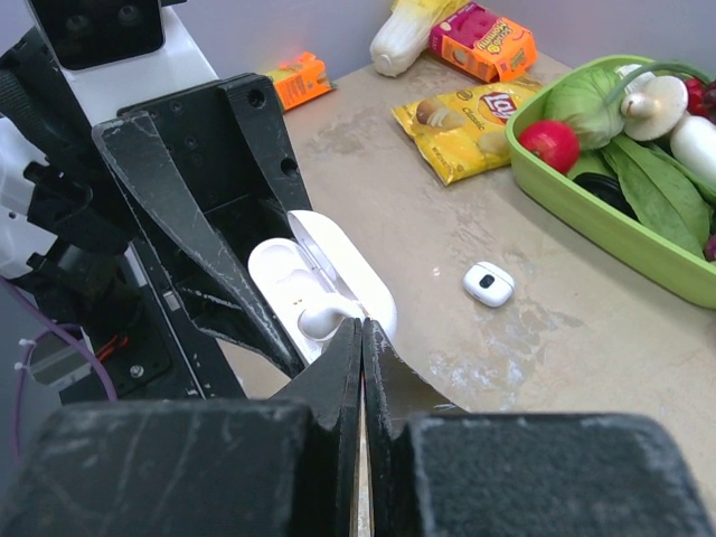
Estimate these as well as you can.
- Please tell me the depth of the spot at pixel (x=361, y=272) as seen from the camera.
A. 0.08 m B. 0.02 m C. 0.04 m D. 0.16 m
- D
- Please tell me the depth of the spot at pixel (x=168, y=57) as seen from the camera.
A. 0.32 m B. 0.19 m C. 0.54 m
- B
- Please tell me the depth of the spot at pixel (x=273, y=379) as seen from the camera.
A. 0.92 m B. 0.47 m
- B
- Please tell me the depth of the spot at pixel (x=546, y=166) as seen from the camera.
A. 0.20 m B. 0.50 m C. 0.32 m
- B
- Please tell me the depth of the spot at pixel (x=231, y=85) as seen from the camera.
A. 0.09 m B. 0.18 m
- B
